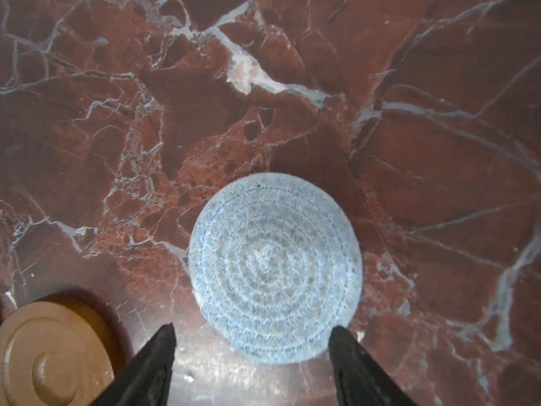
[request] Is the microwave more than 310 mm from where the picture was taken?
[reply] can't see any microwave
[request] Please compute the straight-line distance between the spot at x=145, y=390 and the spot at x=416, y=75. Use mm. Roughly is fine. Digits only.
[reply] 181
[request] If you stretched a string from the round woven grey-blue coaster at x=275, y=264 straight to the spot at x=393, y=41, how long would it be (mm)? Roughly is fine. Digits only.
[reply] 136
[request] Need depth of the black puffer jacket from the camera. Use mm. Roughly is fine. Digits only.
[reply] not in the image
